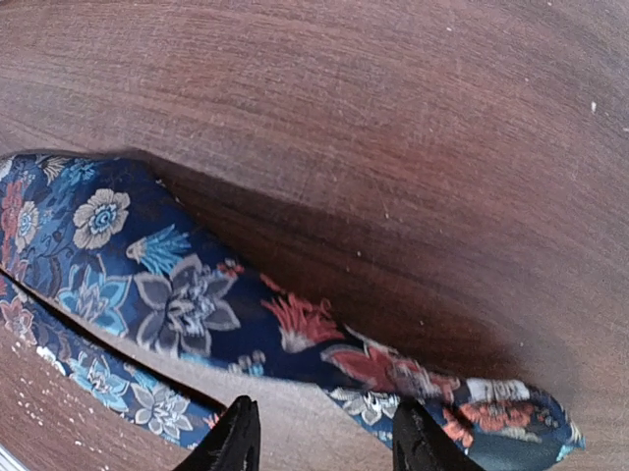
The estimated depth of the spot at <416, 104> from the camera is 11.0 centimeters.
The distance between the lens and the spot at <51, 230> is 12.0 centimeters.
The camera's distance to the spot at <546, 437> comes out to 10.3 centimeters.
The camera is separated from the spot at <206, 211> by 12.1 centimeters.
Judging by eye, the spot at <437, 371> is 12.1 centimeters from the camera.
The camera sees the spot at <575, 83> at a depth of 10.2 centimeters.
